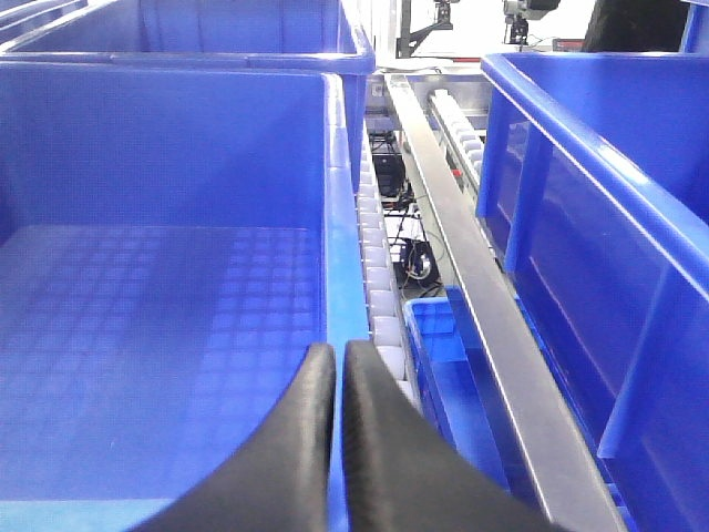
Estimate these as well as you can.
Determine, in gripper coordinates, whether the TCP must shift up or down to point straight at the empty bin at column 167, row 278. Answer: down
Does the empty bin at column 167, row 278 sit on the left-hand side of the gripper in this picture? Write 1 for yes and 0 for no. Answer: 1
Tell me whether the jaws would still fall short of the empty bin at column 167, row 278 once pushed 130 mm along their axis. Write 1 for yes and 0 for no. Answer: 1
